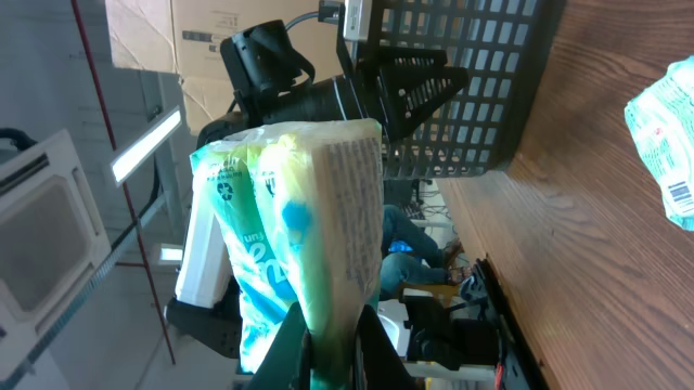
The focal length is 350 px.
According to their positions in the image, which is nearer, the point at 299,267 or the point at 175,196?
the point at 299,267

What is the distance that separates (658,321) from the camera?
0.298m

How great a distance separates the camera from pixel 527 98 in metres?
0.515

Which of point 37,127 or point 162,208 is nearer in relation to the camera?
point 37,127

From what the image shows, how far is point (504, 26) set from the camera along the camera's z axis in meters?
0.458

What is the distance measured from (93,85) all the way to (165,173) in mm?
1029

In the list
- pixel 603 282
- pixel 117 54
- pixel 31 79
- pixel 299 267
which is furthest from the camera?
pixel 31 79

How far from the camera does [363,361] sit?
6.6 cm

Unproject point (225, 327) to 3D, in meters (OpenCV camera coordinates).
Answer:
(-0.152, 0.172, 0.448)

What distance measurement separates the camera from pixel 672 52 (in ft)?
1.013

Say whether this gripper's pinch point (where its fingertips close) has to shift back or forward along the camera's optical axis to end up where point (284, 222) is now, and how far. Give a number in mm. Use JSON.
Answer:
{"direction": "back", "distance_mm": 21}

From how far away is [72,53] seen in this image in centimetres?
284.9

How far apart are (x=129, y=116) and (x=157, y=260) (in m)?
1.559

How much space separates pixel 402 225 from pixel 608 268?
80.50 inches

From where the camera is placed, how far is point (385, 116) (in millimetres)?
326

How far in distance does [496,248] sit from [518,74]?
28.1 centimetres

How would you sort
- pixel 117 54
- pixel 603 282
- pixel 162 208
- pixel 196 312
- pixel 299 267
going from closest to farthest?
pixel 299 267, pixel 603 282, pixel 196 312, pixel 117 54, pixel 162 208

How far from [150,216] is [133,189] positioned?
329 millimetres

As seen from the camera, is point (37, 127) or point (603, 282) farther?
point (37, 127)

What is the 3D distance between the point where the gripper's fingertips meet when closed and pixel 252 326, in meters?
0.031

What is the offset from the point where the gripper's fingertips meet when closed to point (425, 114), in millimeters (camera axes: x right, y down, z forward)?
(74, -107, 224)

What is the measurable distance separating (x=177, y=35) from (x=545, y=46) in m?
0.667

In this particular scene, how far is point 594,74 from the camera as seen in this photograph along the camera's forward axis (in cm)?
39.8

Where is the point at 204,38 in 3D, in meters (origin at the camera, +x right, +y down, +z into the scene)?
(-0.282, -0.314, 0.708)

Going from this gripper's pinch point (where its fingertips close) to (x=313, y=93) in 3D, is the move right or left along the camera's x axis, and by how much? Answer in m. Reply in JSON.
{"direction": "left", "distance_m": 0.030}

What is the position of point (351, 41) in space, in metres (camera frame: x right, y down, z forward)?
(0.008, -0.150, 0.347)

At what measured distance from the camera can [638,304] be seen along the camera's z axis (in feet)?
1.044
